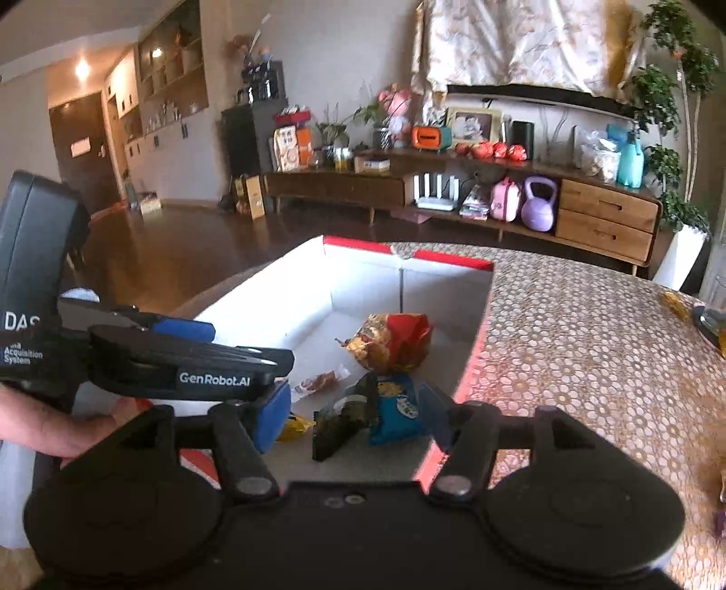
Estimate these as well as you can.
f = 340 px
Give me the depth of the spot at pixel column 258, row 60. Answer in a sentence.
The camera is 2.02 m from the spot at pixel column 258, row 60.
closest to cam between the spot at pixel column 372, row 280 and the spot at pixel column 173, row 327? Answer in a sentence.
It looks like the spot at pixel column 173, row 327 is nearer.
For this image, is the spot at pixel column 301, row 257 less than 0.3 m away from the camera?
no
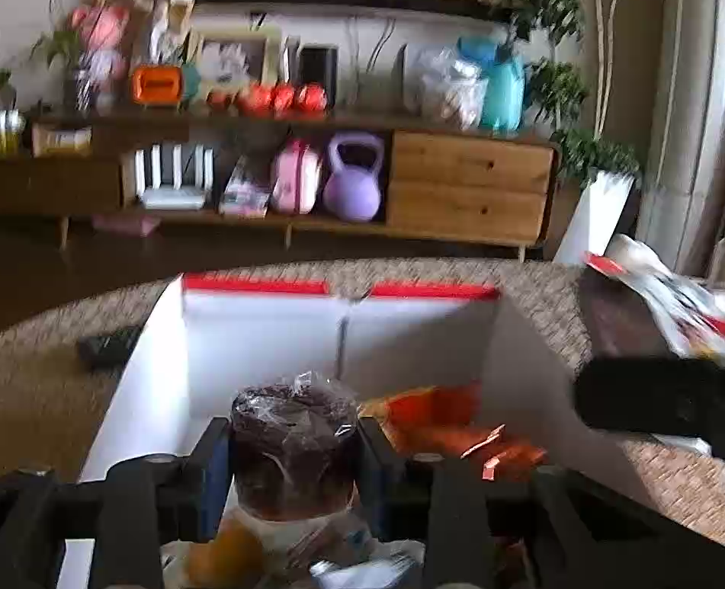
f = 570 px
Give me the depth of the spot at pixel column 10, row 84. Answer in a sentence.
The camera is 1.77 m from the spot at pixel column 10, row 84.
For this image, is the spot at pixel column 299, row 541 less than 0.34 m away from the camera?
yes
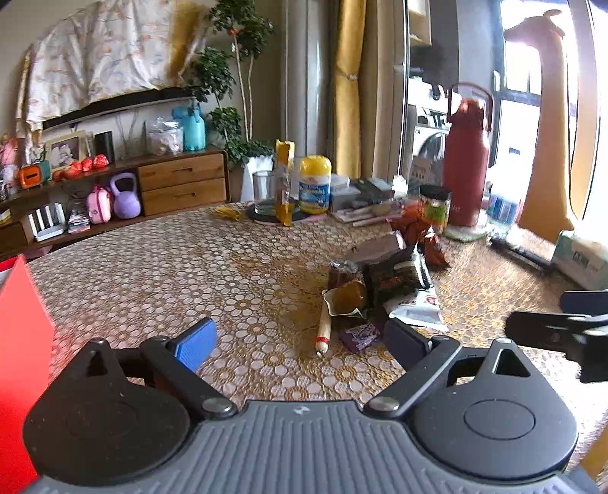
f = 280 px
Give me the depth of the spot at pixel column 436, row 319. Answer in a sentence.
The camera is 0.25 m from the spot at pixel column 436, row 319.
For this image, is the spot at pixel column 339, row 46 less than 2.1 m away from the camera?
yes
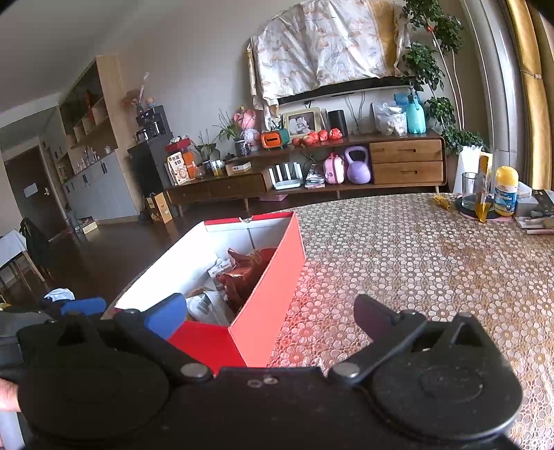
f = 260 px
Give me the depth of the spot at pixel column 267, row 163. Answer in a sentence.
The camera is 2.01 m from the spot at pixel column 267, row 163.
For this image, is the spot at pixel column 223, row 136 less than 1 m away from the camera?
no
